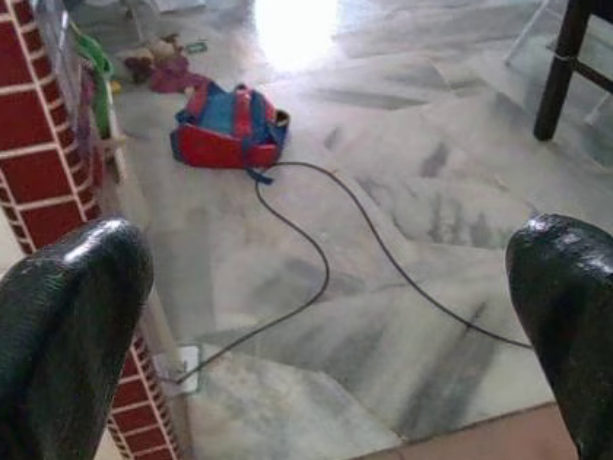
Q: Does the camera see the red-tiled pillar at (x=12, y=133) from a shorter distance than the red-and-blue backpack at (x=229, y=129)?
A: yes
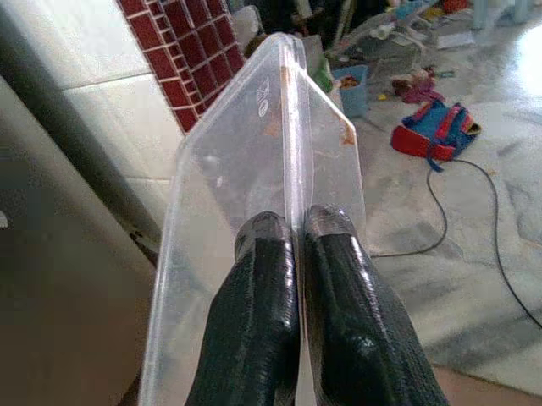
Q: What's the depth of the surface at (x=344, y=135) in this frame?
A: 0.17 m
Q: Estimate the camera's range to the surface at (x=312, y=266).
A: 0.08 m
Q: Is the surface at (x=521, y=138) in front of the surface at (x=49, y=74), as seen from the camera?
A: no
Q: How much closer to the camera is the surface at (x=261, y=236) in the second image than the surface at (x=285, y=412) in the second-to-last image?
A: 0.82 m
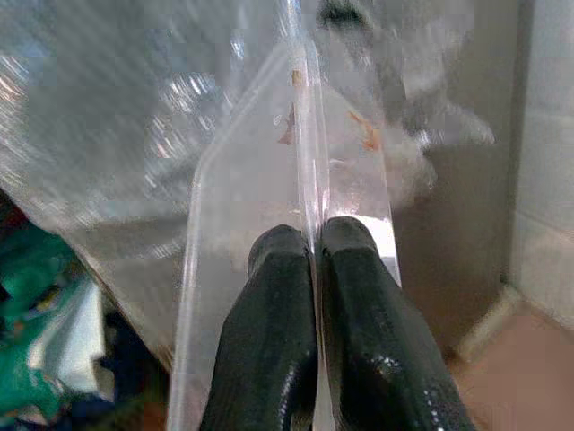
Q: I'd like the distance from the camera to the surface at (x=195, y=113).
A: 0.25 m
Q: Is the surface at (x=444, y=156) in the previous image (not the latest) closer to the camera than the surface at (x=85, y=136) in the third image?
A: no
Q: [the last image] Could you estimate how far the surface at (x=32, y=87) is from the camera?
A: 0.22 m
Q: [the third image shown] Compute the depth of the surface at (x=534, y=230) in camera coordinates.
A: 0.66 m
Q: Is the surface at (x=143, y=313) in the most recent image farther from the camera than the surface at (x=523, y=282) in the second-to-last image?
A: no
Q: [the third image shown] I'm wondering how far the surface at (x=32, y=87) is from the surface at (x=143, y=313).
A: 0.21 m
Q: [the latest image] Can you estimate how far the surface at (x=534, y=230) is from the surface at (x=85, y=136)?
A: 0.73 m
